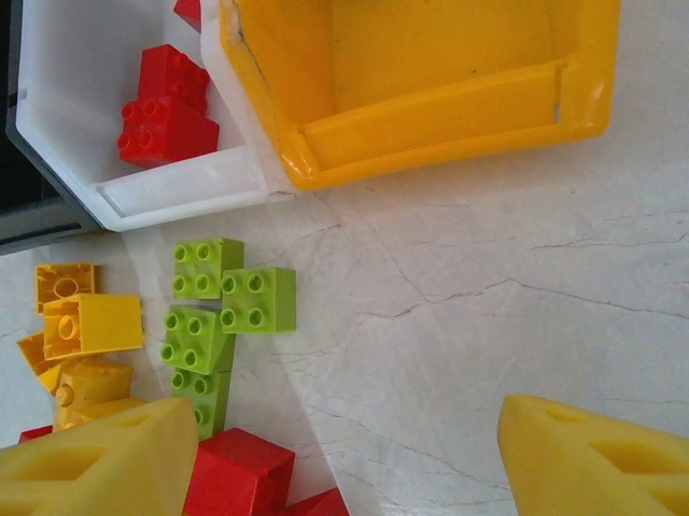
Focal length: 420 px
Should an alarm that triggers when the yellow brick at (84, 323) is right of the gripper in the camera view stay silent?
Yes.
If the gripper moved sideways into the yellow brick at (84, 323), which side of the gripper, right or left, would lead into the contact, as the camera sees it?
Left.
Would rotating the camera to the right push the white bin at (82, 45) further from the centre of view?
Yes.
